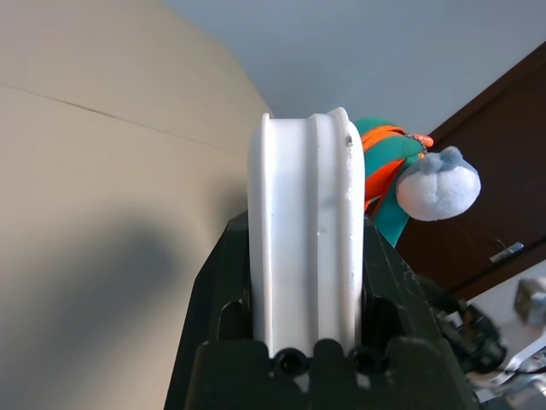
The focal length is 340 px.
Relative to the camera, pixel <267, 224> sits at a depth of 0.083 m.
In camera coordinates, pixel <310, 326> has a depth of 0.083 m.
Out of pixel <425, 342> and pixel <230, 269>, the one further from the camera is pixel <230, 269>.
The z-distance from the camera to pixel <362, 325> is 0.084 m.
